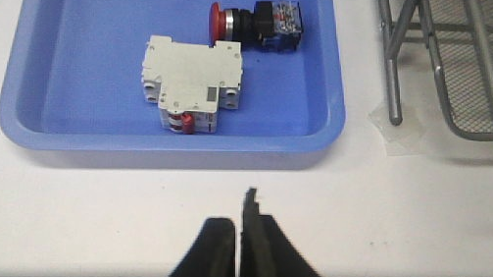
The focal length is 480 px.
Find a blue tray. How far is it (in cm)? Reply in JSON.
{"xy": [93, 10], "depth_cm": 43.3}
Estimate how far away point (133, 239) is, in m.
0.35
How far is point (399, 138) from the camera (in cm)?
39.8
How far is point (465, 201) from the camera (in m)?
0.37
